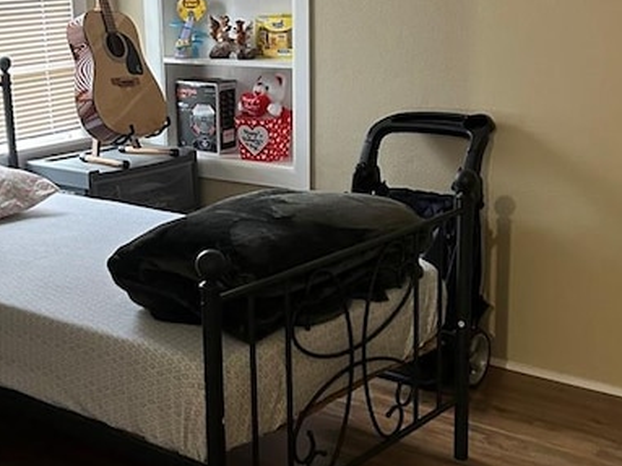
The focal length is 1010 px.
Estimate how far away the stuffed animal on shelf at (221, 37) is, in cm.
450.4
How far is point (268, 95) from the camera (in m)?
4.473
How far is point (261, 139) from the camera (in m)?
4.457
